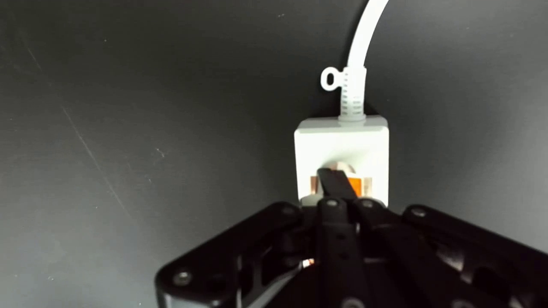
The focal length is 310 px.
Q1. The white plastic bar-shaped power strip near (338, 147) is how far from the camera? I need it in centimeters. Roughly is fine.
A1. 17cm, roughly.

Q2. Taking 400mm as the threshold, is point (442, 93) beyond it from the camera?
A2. no

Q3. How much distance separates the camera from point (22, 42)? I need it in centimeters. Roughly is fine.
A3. Looks like 24cm.

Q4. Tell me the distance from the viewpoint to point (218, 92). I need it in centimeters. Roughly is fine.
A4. It's roughly 21cm from the lens.

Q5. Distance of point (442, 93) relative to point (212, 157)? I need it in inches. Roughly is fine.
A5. The distance is about 6in.

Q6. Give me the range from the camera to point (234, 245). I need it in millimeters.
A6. Around 99mm.

